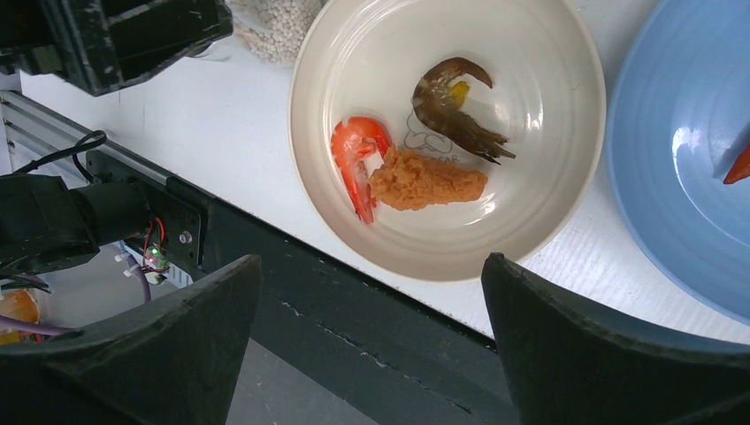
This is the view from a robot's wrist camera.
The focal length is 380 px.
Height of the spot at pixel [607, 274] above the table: 0 millimeters
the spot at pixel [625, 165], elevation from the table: 22 millimeters
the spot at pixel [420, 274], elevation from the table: 24 millimeters
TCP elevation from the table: 128 millimeters
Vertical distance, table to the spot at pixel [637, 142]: 15 millimeters
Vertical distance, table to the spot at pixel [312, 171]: 20 millimeters
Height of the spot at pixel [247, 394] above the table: 0 millimeters
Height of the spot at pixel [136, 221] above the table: 26 millimeters
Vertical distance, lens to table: 250 millimeters
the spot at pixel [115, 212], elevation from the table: 44 millimeters
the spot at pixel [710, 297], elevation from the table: 25 millimeters
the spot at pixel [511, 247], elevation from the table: 20 millimeters
